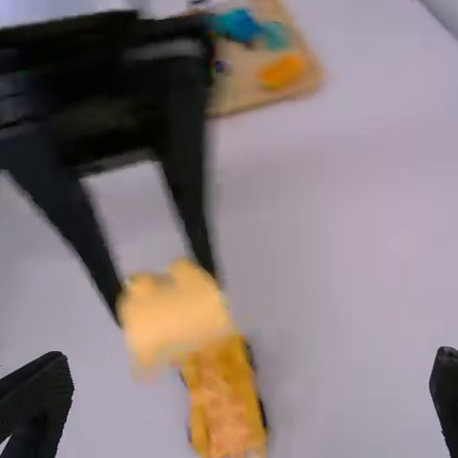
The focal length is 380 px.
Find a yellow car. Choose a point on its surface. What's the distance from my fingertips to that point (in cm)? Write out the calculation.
Where the fingertips would meet: pixel (250, 370), depth: about 9.5 cm
Yellow car: pixel (228, 424), depth: about 27.6 cm
Forward = object depth - fingertip depth = 27.6 - 9.5 = 18.1 cm
Right of the fingertips: about -1.5 cm
Down from the fingertips: about 10.6 cm
Distance = sqrt(forward^2 + right^2 + down^2) = sqrt(18.1^2 + (-1.5)^2 + 10.6^2) = 21.0 cm
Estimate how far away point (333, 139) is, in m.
0.450
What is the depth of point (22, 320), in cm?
38.5
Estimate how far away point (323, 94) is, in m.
0.491
